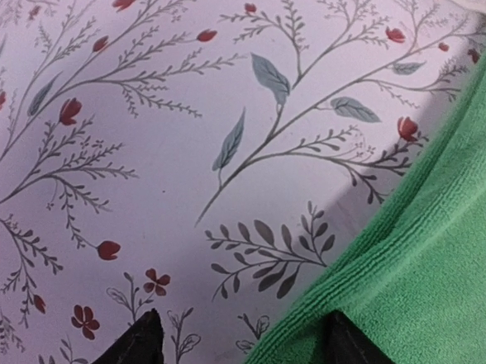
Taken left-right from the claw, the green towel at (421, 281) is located 0.066 m right.
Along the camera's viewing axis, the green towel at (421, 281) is 0.086 m out.
